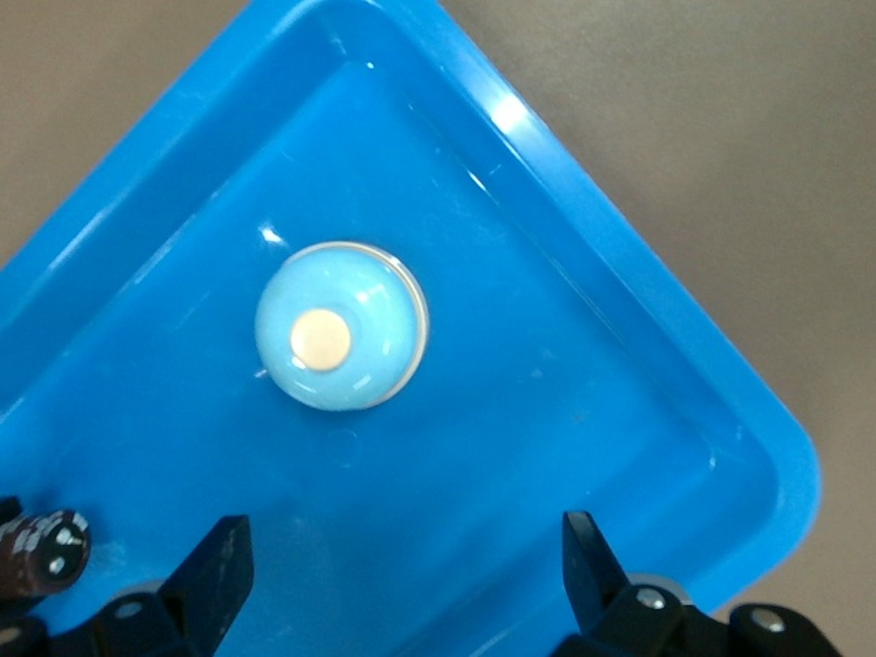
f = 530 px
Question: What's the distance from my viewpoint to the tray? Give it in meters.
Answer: 0.211

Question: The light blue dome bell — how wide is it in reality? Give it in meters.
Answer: 0.061

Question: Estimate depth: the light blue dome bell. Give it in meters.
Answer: 0.174

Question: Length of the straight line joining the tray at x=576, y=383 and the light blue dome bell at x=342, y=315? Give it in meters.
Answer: 0.098

